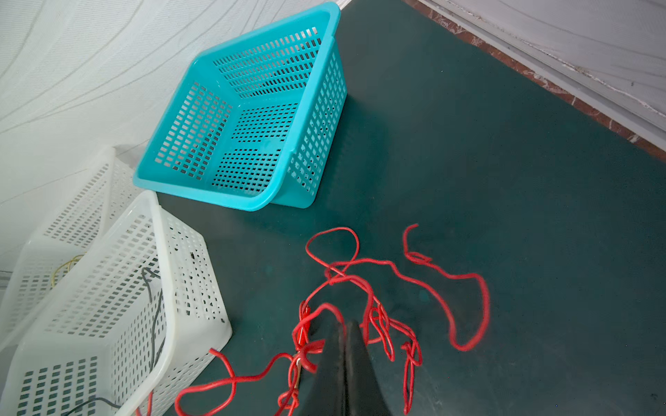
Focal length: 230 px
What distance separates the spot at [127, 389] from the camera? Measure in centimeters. Approximately 36.6cm
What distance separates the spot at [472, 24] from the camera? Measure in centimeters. Approximately 34.6cm
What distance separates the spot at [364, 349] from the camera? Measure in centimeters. Approximately 7.8cm
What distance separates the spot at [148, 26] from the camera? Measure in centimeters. Approximately 41.8cm
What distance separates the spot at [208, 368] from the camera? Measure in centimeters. Approximately 31.4cm
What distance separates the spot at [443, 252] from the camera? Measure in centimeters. Approximately 23.5cm
